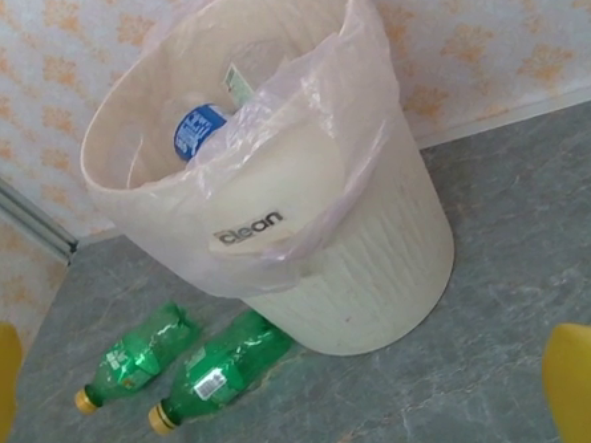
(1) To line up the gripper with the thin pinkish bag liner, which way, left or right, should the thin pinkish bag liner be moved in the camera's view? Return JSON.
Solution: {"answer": "left"}
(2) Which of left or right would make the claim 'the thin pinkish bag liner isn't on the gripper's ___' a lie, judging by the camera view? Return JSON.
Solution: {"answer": "right"}
